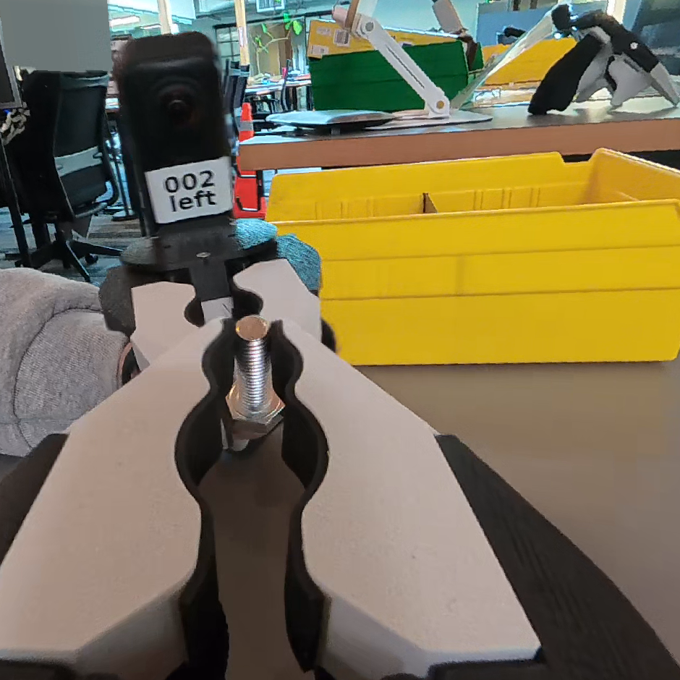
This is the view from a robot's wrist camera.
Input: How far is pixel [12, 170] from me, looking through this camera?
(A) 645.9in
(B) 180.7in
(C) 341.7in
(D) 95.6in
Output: (D) 95.6in
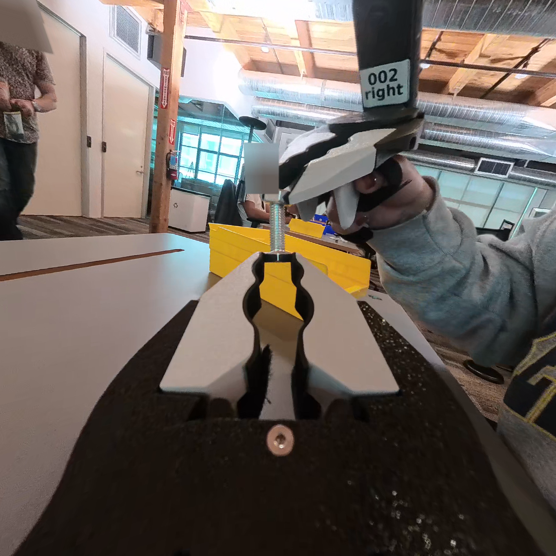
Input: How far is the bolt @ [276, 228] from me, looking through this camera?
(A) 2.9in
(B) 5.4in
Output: (B) 5.4in
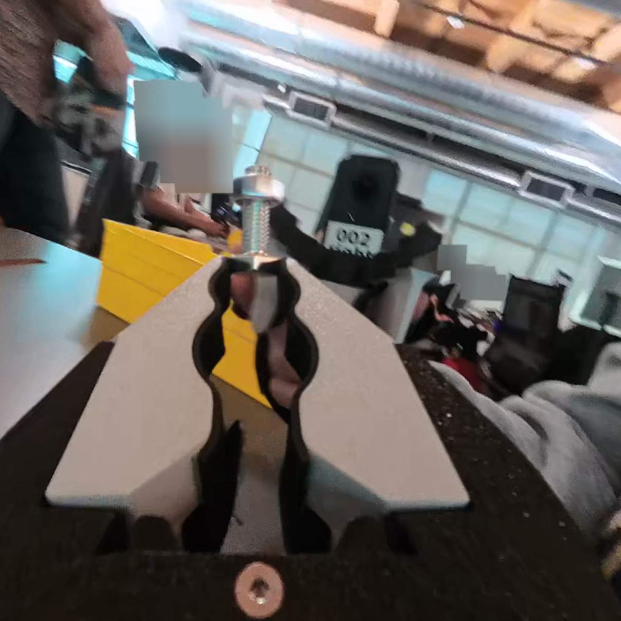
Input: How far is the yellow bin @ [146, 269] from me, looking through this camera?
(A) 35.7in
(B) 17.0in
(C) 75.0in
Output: (B) 17.0in
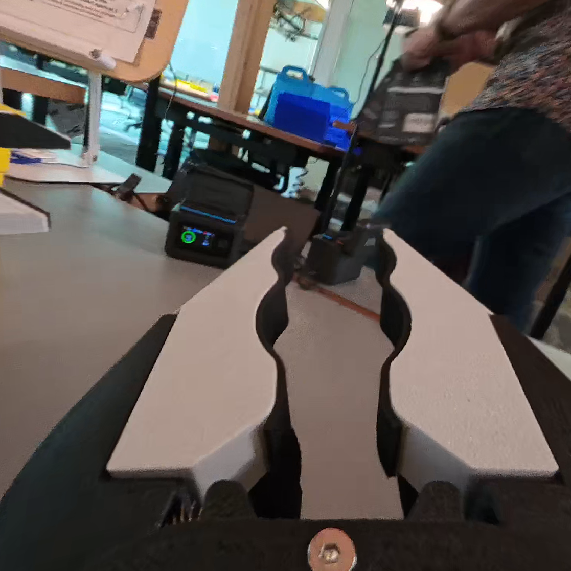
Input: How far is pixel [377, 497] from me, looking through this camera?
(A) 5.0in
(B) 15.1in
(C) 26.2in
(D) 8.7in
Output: (D) 8.7in
